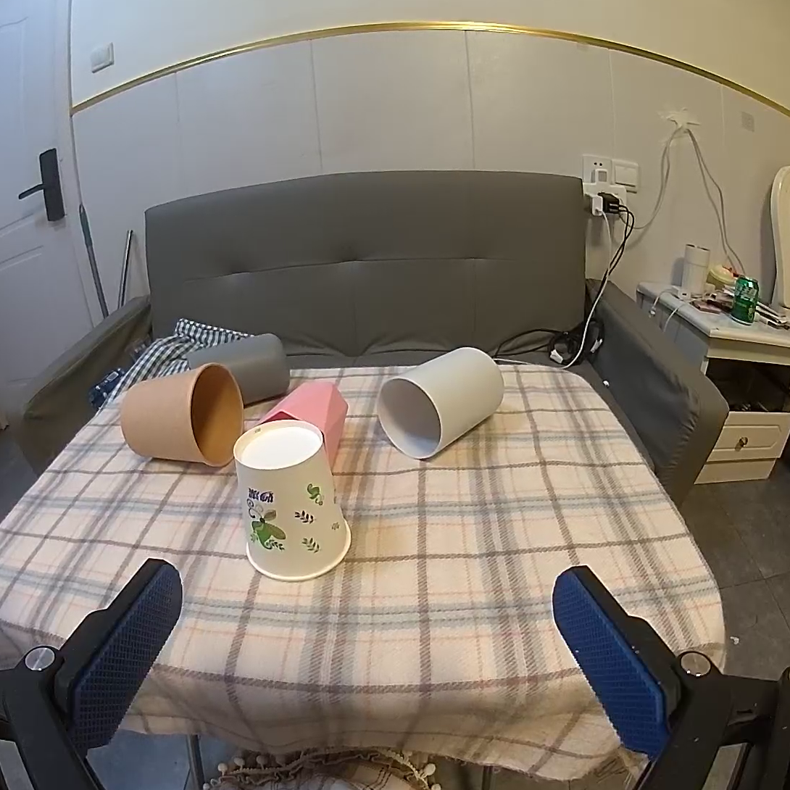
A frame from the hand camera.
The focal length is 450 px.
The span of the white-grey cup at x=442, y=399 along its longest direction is 0.115 metres.
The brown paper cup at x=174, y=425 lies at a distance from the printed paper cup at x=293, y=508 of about 0.153 metres.
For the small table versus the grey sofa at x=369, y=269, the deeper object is the grey sofa.
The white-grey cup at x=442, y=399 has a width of 0.067 metres.
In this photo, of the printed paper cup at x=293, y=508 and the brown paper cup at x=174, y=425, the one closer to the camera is the printed paper cup.
